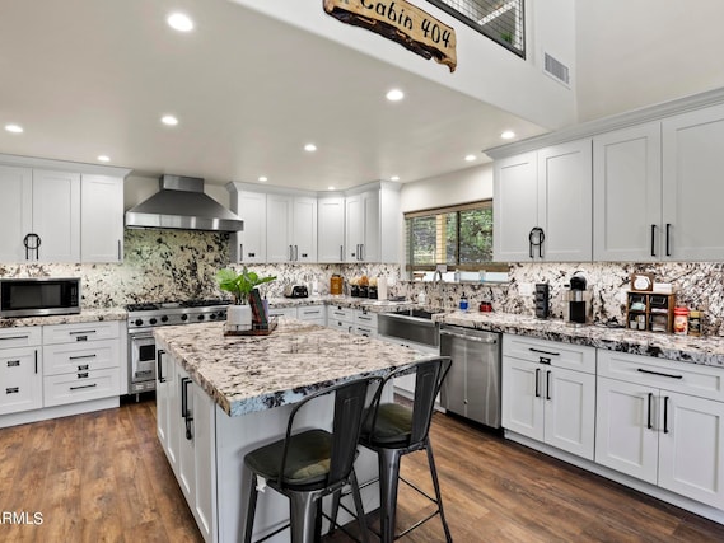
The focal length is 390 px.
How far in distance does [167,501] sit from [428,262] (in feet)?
11.8

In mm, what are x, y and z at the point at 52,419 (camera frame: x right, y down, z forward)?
(-2938, 1401, 3711)

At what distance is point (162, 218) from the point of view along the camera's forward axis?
4364mm

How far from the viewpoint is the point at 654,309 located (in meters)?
2.78

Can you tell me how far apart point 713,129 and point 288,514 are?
3.30 metres

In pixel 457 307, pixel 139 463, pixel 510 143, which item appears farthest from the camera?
pixel 457 307

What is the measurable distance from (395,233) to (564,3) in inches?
113

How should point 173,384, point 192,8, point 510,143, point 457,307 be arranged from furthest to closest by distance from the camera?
1. point 457,307
2. point 510,143
3. point 173,384
4. point 192,8

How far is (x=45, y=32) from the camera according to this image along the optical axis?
179 centimetres

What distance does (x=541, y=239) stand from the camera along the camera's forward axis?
11.0 ft

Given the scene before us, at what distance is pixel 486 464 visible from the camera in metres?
2.85

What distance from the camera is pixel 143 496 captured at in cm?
242

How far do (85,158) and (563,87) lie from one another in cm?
444

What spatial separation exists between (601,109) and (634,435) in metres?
2.52

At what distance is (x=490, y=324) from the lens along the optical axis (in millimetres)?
3267

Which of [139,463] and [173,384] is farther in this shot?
[139,463]

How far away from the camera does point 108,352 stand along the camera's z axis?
155 inches

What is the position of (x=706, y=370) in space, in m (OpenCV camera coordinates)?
(1.90, 0.55, 2.18)

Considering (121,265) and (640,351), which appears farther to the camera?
(121,265)

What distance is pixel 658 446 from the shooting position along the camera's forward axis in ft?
7.81

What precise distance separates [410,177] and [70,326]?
12.9 feet

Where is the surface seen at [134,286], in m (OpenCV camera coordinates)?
(-2.76, 0.18, 4.73)

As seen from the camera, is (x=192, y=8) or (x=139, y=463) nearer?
(x=192, y=8)
